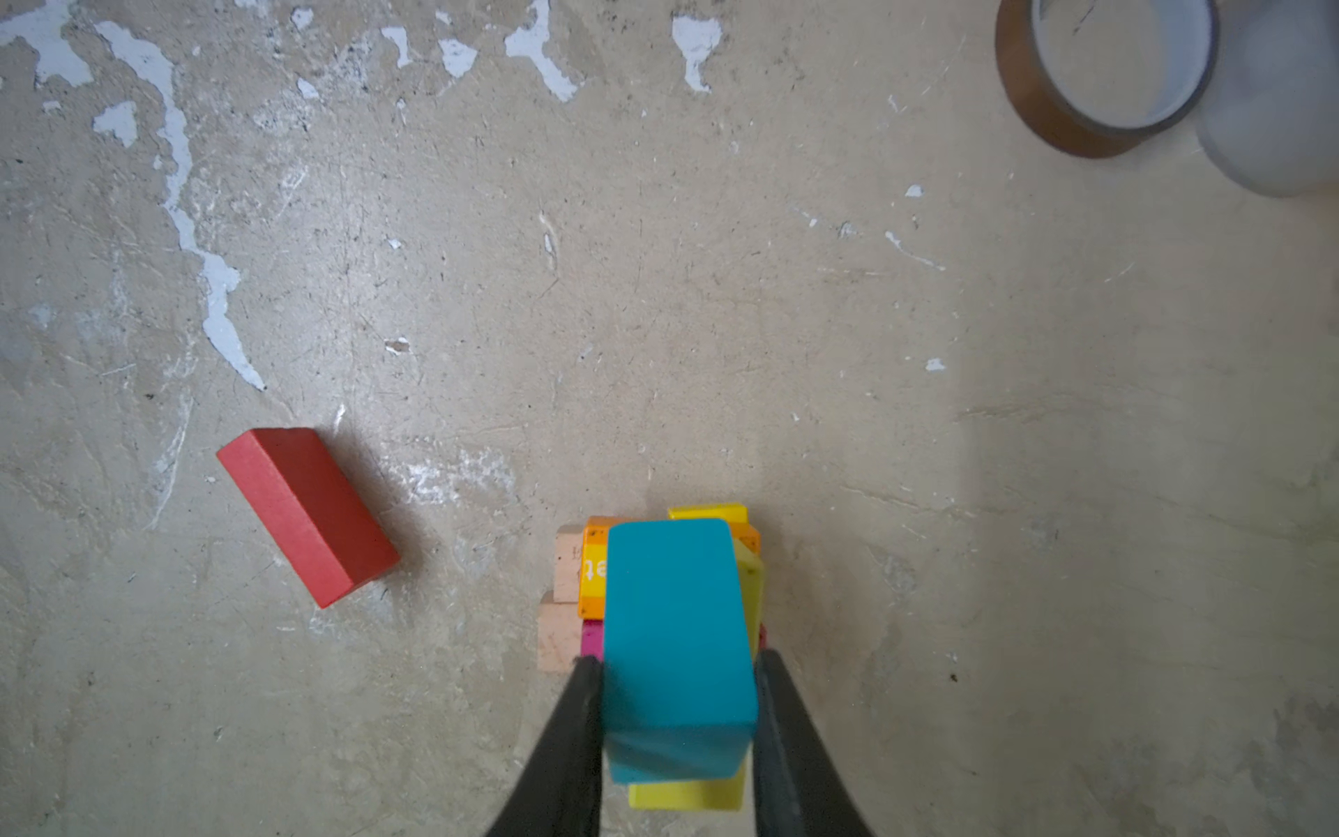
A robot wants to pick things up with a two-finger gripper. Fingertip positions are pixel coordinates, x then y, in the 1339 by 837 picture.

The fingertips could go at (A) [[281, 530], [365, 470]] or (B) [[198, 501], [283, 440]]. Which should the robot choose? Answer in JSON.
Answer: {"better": "A", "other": "finger_hits_object"}

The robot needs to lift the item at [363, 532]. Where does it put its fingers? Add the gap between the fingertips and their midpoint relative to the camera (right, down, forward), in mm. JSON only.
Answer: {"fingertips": [[232, 512], [408, 485]], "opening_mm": 64, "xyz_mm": [-131, 29, 178]}

